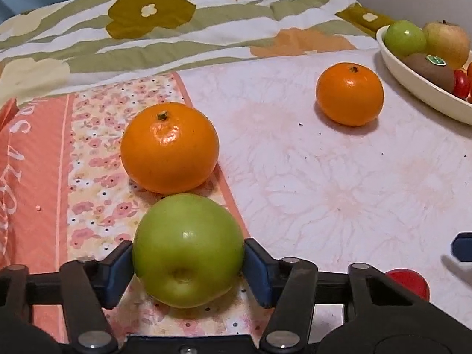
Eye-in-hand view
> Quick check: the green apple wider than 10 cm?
No.
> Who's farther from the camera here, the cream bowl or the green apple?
The cream bowl, I'd say.
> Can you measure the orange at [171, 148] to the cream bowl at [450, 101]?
Somewhere around 25.7 cm.
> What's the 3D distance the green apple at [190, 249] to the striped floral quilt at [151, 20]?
roughly 82.9 cm
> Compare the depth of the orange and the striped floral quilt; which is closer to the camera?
The orange is nearer.
